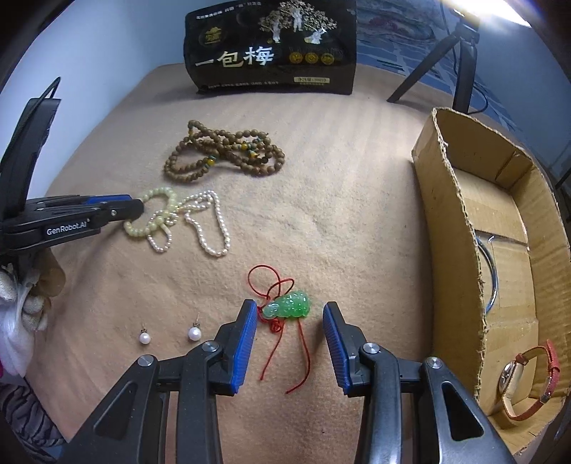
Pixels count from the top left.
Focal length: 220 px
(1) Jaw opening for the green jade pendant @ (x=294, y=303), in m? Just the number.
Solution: 0.014
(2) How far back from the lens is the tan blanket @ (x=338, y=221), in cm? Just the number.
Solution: 15.7
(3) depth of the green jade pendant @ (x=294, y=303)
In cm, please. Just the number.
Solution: 13.0
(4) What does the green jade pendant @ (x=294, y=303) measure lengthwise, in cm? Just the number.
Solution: 2.7
